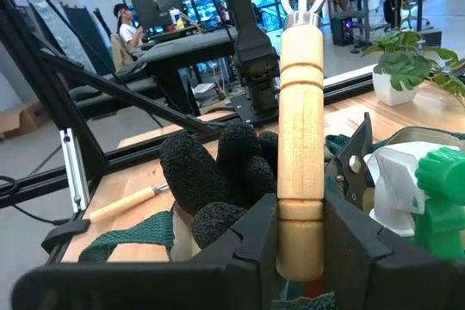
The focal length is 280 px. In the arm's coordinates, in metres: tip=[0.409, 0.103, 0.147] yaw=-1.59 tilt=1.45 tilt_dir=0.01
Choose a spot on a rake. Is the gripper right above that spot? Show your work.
Rake: at (300, 129)
Where the gripper would land: (300, 204)
Offset right in the image: about 0.006 m
Offset up in the image: about 0.009 m
Image right, in the arm's axes = (cos(yaw), sin(yaw)) = (cos(-1.59), sin(-1.59)) = (-0.019, -1.000)
Image up, in the arm's axes = (-sin(yaw), cos(yaw)) = (1.000, -0.019)
Move = offset right * image right + offset up * image up = 0.006 * (-0.019, -1.000) + 0.009 * (1.000, -0.019) = (0.009, -0.006) m
New position = tip + move = (0.409, 0.103) + (0.009, -0.006) = (0.418, 0.097) m
Length of the move = sqrt(0.009^2 + (-0.006)^2) = 0.011 m
Lined up (within 0.02 m)? 0.011 < 0.02, so yes
